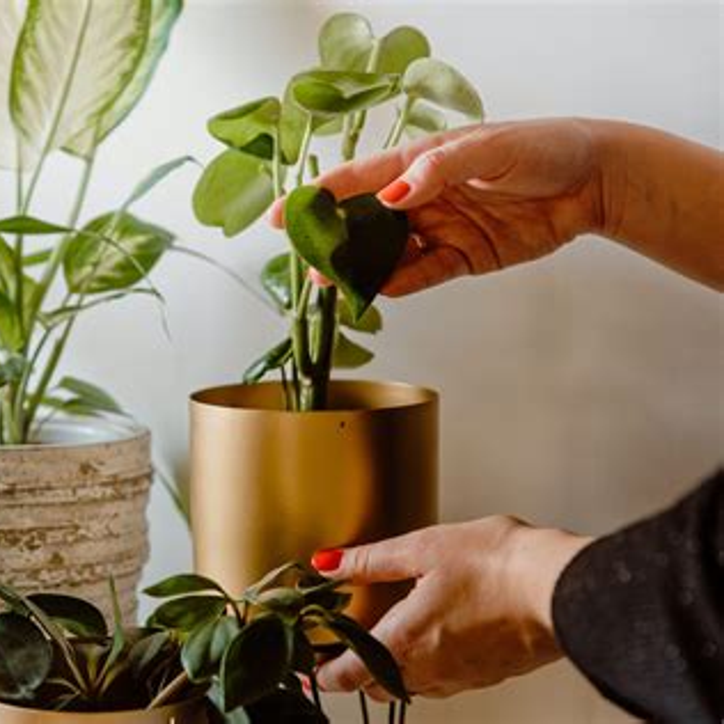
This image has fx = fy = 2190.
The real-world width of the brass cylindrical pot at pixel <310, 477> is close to 0.130 m.
